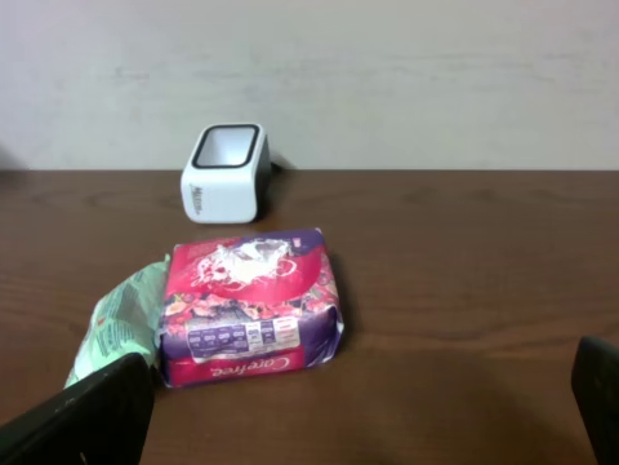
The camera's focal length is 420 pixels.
Any idea how wide the pink-and-purple packet is? -> About 120 millimeters across.
The pink-and-purple packet is how far from the camera? -> It's 281 millimeters away.
